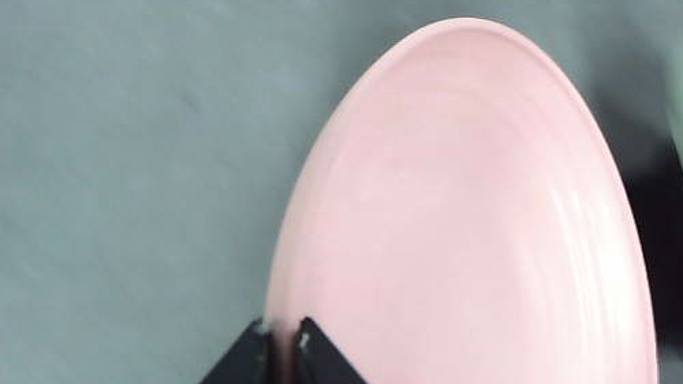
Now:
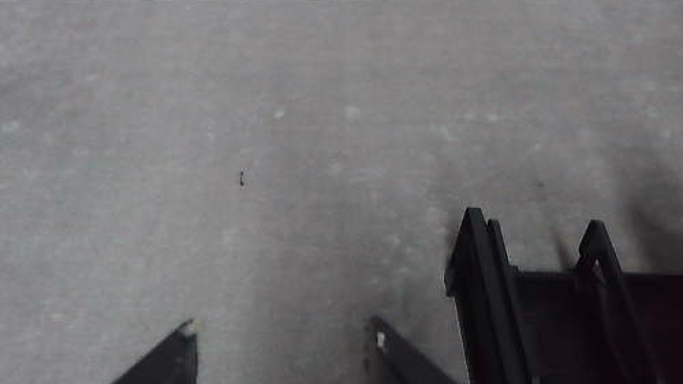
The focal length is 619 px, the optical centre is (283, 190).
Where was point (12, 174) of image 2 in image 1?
out of view
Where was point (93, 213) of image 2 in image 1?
[43, 153]
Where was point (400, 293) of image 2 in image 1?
hidden
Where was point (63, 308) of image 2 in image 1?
[31, 260]
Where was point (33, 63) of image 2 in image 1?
out of view
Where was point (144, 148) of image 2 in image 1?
[83, 67]
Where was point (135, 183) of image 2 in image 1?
[81, 113]
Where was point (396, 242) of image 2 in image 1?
hidden
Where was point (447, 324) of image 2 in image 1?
hidden
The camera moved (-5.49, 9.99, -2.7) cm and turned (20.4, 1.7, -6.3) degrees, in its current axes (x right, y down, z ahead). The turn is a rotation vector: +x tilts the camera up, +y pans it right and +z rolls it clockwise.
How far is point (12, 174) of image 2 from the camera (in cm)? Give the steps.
In image 1: out of view, so can't triangulate
Estimated depth: about 51.6 cm
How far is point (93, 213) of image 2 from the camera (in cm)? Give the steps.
In image 1: (43, 153)
Lens distortion: small
With the camera's turn undone = (43, 153) rotated by (-20.4, -1.7, 6.3) degrees = (6, 350)
Parallax in y = 350 - 213 = 137 px
Pixels from centre = 350 - 190 = 160 px
Depth = (focal length * move down - pixels from centre * move ahead) / parallax = (619 * 9.99 - 160 * (-2.7)) / 137 = (6183.81 - (-432)) / 137 = 6615.81 / 137 = 48.3 cm
